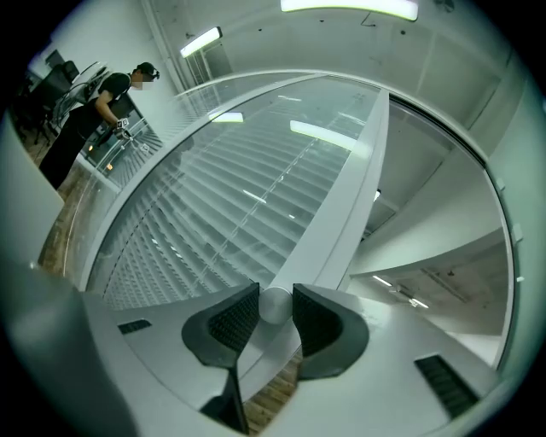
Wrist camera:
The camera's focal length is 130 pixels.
What's the as-the-crow-flies distance from the surface at 223,179 to the surface at 264,303? Answer in cm. Return JSON. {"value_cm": 19.2}
Using depth, how far is the surface at 296,254 from the surface at 294,131? Answer in cm. Return JSON. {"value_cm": 24.8}
If I'm looking through this camera, how far away is the surface at 390,219? Answer in cm. Return JSON. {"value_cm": 234.9}
